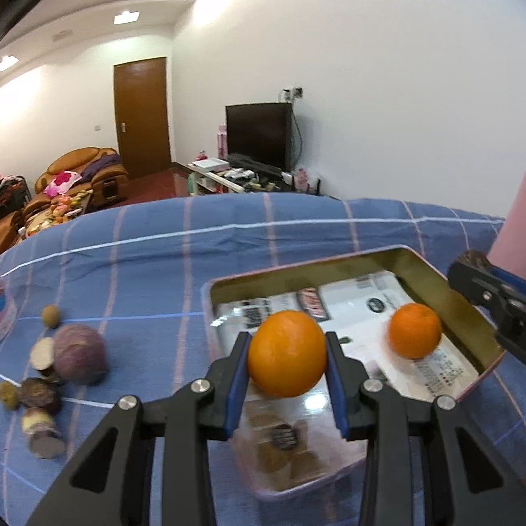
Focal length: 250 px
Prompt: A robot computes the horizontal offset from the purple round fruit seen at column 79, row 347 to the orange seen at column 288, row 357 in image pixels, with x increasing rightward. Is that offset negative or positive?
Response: positive

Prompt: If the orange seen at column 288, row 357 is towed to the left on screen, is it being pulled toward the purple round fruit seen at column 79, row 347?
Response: yes

